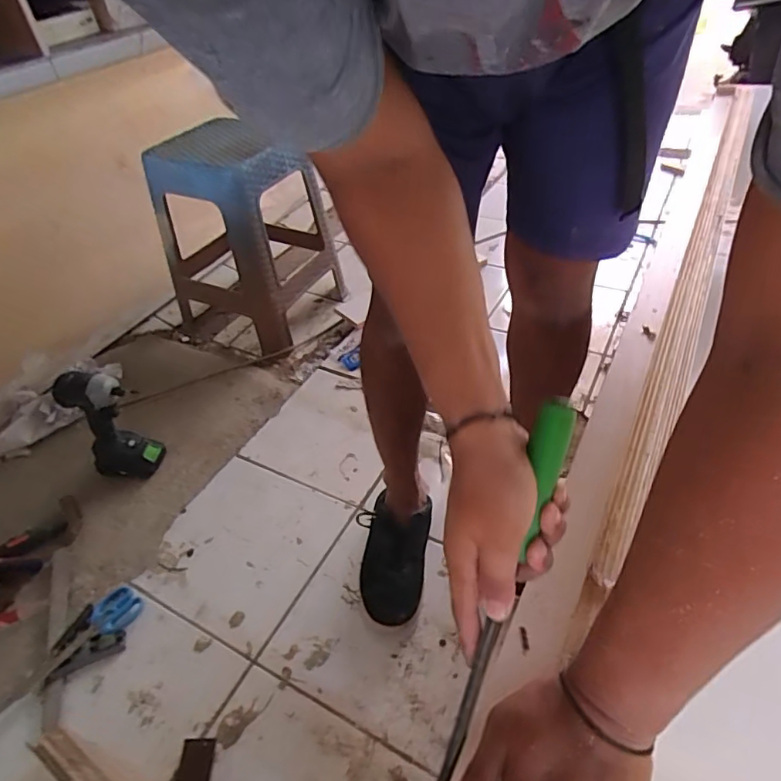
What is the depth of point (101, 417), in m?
0.957
